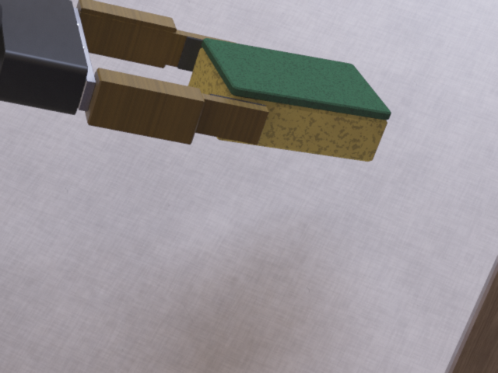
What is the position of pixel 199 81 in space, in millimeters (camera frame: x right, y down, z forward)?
(-31, -67, 905)

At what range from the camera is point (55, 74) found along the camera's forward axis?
2.663 feet

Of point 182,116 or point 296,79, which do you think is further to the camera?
point 296,79

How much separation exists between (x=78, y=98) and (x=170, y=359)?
0.671 ft

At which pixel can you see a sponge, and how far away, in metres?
(297, 98), 0.871 metres

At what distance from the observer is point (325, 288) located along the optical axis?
0.96 metres

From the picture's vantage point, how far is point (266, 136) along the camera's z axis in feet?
2.88

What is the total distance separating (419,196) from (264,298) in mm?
133

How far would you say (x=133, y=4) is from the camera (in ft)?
3.59

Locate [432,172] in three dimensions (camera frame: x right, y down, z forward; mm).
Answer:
(129, -10, 1002)

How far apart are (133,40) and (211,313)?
18.9cm

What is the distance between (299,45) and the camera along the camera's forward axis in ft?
3.50

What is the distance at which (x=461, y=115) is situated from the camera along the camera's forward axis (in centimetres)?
102.7

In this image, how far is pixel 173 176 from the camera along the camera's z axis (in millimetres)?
1009

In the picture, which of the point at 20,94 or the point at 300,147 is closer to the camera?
the point at 20,94

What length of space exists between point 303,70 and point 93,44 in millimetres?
136

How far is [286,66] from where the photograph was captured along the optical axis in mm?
911

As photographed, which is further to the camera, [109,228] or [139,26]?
[109,228]
